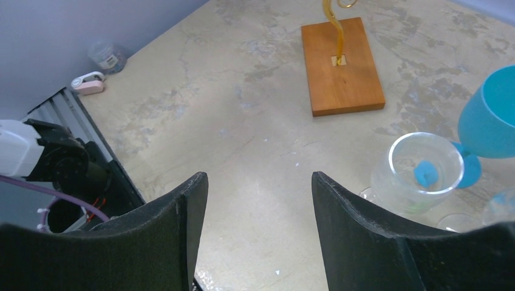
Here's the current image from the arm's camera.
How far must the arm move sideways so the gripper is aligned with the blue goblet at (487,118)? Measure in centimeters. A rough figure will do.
From here, 22 cm to the right.

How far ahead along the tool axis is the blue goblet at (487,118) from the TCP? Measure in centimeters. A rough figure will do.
10 cm along the approach axis.

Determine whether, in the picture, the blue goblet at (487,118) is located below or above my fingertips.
The blue goblet at (487,118) appears above the fingertips in the picture.

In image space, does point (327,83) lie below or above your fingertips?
Point (327,83) appears above the fingertips in the photo.

